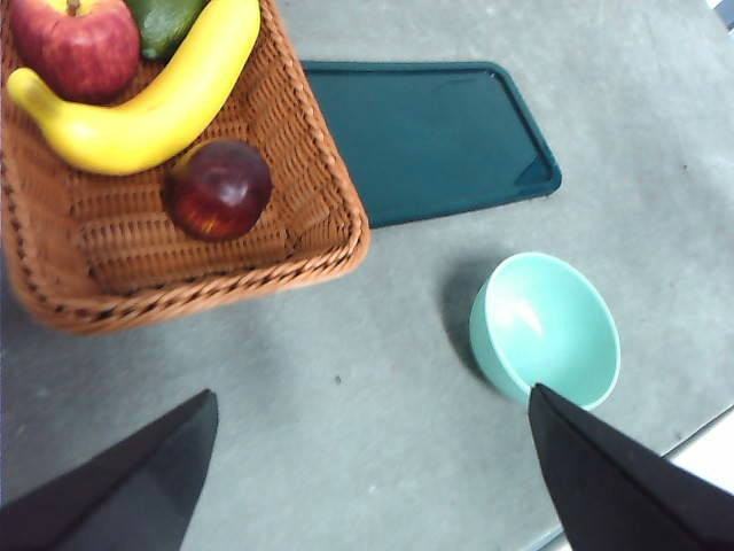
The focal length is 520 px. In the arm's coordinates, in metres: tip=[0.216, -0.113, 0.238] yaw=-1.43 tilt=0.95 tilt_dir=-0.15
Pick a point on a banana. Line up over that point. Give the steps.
Banana: at (161, 96)
Spot straight below the gripper: (238, 510)
Offset right in the image ≈ -0.088 m
Offset up in the image ≈ 0.228 m
Image right, in the arm's axes = (cos(yaw), sin(yaw)) = (cos(-1.43), sin(-1.43)) = (0.140, -0.990)
Image up, in the arm's axes = (-sin(yaw), cos(yaw)) = (0.990, 0.140)
Move = offset right · image right + offset up · image up = -0.088 · (0.140, -0.990) + 0.228 · (0.990, 0.140) = (0.213, 0.119) m
Target = tip + move = (0.216, -0.113) + (0.213, 0.119) = (0.429, 0.006) m
Length of the move = √(0.213² + 0.119²) = 0.244 m
Already lined up (within 0.02 m)? 0.244 ≥ 0.02, so no
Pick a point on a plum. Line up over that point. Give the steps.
Plum: at (218, 187)
Spot straight below the gripper: (238, 510)
Offset right in the image ≈ -0.045 m
Offset up in the image ≈ 0.161 m
Image right, in the arm's axes = (cos(yaw), sin(yaw)) = (cos(-1.43), sin(-1.43)) = (0.140, -0.990)
Image up, in the arm's axes = (-sin(yaw), cos(yaw)) = (0.990, 0.140)
Move = offset right · image right + offset up · image up = -0.045 · (0.140, -0.990) + 0.161 · (0.990, 0.140) = (0.153, 0.067) m
Target = tip + move = (0.216, -0.113) + (0.153, 0.067) = (0.369, -0.046) m
Length of the move = √(0.153² + 0.067²) = 0.167 m
Already lined up (within 0.02 m)? 0.167 ≥ 0.02, so no
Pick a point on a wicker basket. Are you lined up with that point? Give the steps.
Wicker basket: at (315, 247)
Spot straight below the gripper: (238, 510)
Offset right in the image ≈ 0.023 m
Offset up in the image ≈ 0.158 m
Image right, in the arm's axes = (cos(yaw), sin(yaw)) = (cos(-1.43), sin(-1.43)) = (0.140, -0.990)
Image up, in the arm's axes = (-sin(yaw), cos(yaw)) = (0.990, 0.140)
Move = offset right · image right + offset up · image up = 0.023 · (0.140, -0.990) + 0.158 · (0.990, 0.140) = (0.160, -0.001) m
Target = tip + move = (0.216, -0.113) + (0.160, -0.001) = (0.376, -0.114) m
Length of the move = √(0.160² + (-0.001)²) = 0.160 m
Lined up (within 0.02 m)? 0.160 ≥ 0.02, so no
